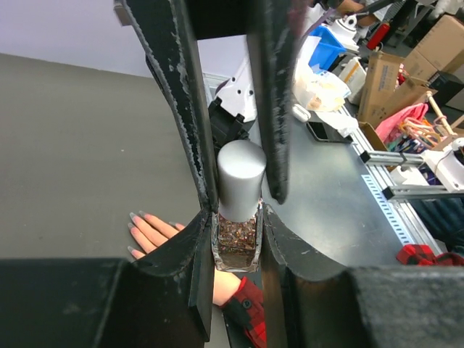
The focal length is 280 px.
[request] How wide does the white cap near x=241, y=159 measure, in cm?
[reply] Just about 1.4 centimeters.
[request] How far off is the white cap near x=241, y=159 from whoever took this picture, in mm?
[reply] About 93 millimeters.
